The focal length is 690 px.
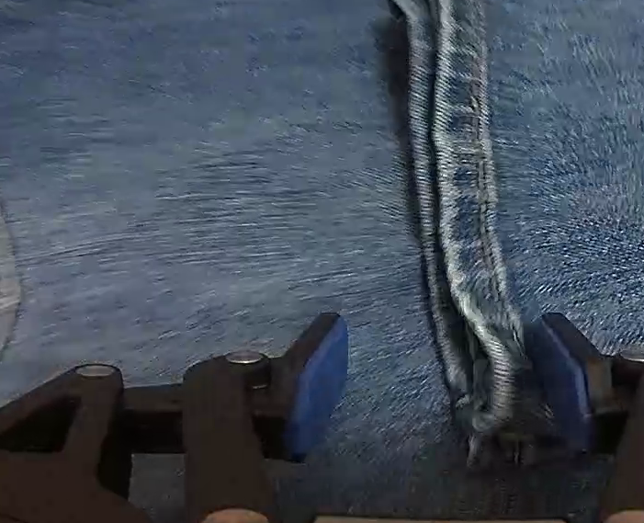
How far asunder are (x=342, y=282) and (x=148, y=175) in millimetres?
62

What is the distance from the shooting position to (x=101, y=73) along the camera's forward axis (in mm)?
199

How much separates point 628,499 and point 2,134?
0.19 metres

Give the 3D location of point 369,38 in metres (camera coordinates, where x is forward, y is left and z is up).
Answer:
(0.203, -0.014, 0.069)

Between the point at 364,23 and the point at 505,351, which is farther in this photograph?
the point at 364,23

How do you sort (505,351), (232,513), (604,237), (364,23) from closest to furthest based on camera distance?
(232,513)
(505,351)
(604,237)
(364,23)

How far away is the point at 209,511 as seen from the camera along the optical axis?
0.07 metres

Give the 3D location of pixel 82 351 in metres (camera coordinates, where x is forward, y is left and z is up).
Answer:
(0.163, 0.060, -0.023)

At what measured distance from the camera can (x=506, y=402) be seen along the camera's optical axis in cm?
14.0

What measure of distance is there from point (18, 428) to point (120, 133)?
4.67 inches

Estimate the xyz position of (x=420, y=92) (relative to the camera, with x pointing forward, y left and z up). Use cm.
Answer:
(18.3, -2.7, 4.6)

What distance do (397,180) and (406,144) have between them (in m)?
0.01

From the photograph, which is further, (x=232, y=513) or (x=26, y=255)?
(x=26, y=255)

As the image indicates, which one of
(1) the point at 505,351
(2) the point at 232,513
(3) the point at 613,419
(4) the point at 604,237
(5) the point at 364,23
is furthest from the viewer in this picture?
(5) the point at 364,23

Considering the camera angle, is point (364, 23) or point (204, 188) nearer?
point (204, 188)

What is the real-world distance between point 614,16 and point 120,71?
16.0 cm

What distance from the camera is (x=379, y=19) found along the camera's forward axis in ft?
0.68

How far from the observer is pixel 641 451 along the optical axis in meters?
0.07

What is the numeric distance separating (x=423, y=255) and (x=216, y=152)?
0.209 feet

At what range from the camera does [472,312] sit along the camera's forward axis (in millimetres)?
152

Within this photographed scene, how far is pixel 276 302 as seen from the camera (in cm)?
16.7

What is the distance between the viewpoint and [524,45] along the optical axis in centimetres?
19.3

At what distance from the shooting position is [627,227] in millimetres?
167
